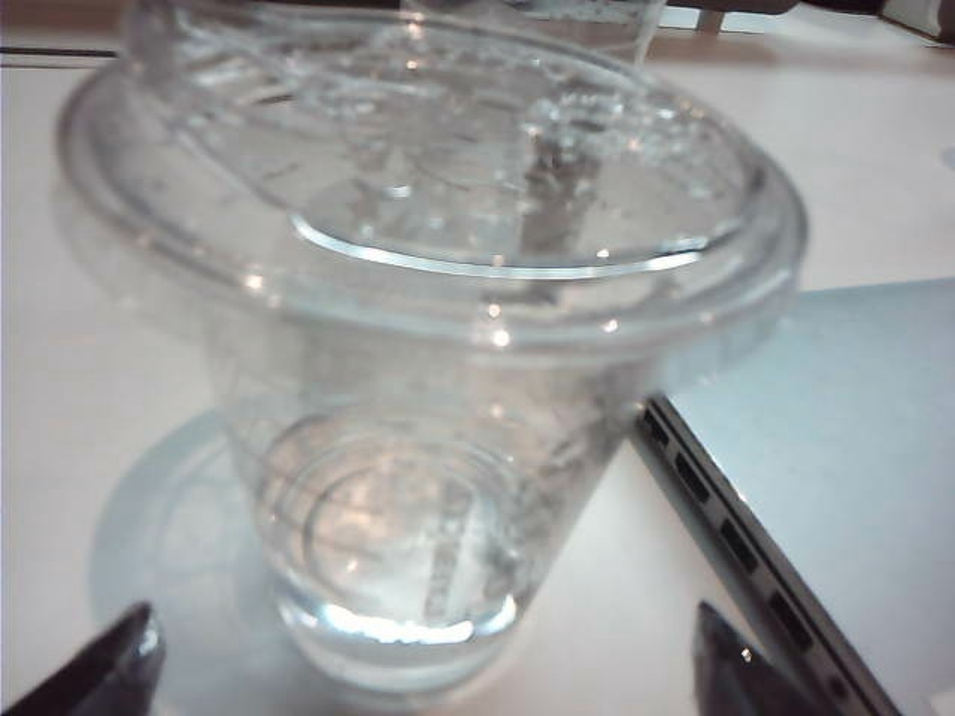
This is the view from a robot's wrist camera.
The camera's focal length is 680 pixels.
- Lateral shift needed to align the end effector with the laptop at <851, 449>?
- Right 10.9 cm.
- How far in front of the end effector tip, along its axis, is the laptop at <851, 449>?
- 9.1 cm.
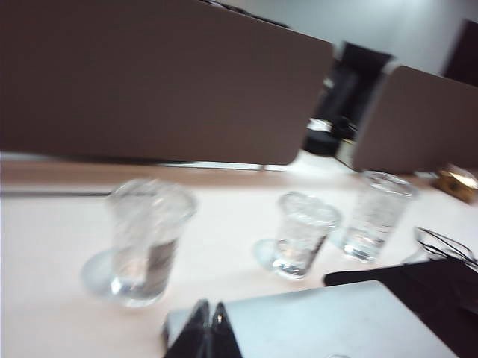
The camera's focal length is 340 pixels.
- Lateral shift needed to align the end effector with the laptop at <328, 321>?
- Right 10.9 cm.
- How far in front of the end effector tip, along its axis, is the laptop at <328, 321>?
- 21.6 cm.
